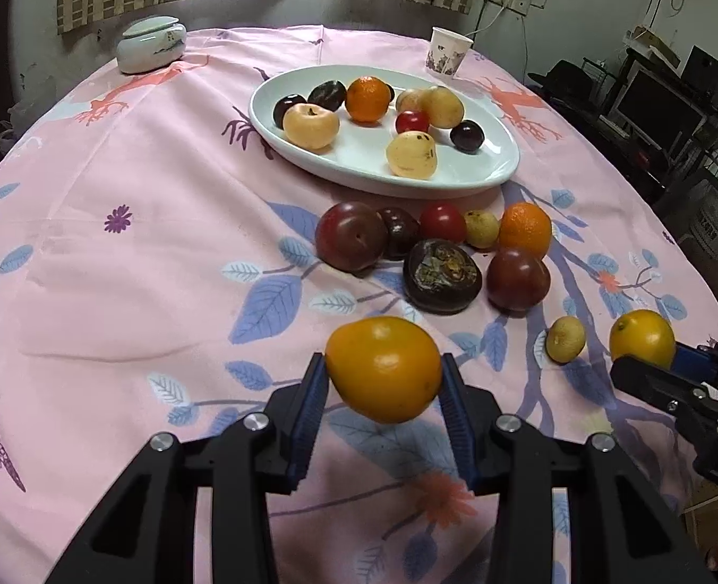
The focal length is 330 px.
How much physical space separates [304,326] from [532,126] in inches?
17.02

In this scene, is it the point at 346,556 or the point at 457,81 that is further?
the point at 457,81

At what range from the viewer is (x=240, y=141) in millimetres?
243

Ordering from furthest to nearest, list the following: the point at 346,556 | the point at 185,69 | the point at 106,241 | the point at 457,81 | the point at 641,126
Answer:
1. the point at 641,126
2. the point at 457,81
3. the point at 185,69
4. the point at 106,241
5. the point at 346,556

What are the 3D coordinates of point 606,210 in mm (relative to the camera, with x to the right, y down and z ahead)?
(279, -90, 283)

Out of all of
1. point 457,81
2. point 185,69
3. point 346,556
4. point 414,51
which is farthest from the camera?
point 414,51

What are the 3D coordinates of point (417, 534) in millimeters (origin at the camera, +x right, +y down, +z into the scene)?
(21, 97, 102)

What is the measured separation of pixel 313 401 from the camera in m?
0.096

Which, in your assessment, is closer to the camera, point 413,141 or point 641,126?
point 413,141

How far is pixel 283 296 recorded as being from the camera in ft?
0.568

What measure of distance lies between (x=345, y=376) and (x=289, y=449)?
0.035 meters

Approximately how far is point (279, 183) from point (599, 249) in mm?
287

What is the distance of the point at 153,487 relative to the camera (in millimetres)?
53

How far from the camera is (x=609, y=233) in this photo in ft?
0.857

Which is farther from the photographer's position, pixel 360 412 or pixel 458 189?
pixel 458 189

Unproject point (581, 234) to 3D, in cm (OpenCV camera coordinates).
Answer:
(20.9, -5.3, 25.3)

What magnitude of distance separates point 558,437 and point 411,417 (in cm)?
10.2

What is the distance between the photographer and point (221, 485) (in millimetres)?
56

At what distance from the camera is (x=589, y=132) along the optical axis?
0.847 meters

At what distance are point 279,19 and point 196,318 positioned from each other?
1.189 meters

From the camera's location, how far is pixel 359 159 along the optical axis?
25.1 cm

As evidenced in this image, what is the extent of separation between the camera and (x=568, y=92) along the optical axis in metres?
0.905

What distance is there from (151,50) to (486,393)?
62.7 centimetres
